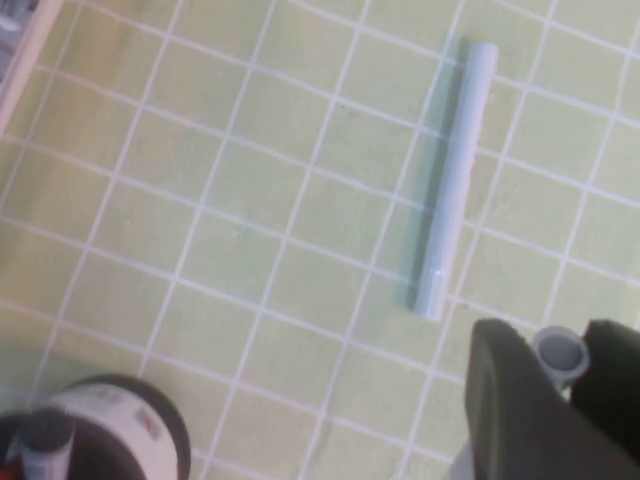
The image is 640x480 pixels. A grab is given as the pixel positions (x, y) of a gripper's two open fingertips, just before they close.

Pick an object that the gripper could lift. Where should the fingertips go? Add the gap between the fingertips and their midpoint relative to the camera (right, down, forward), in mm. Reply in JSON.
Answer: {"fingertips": [[419, 175], [487, 190]], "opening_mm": 37, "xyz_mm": [76, -34, 324]}

